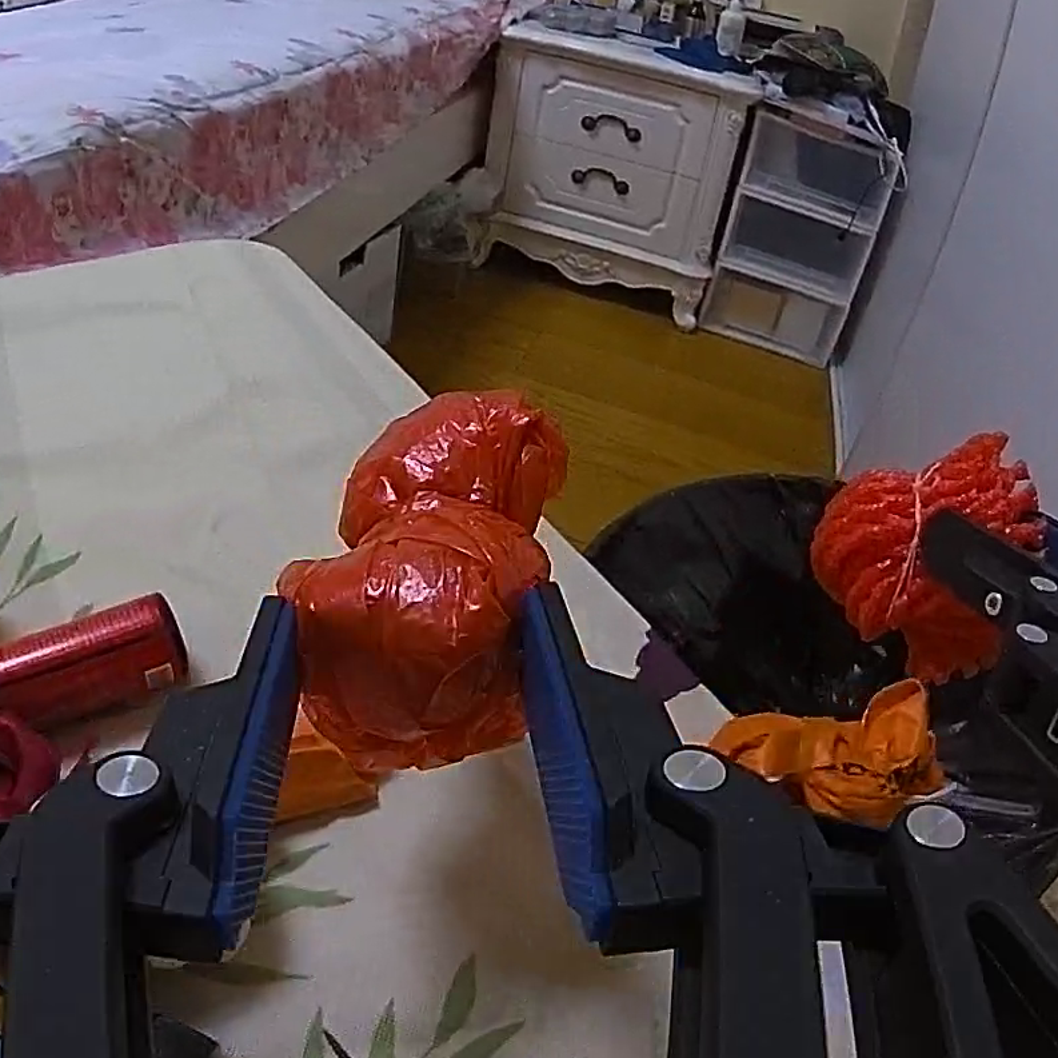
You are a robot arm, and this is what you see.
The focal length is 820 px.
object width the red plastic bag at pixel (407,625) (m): 0.035
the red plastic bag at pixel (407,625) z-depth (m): 0.116
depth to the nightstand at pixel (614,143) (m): 1.562
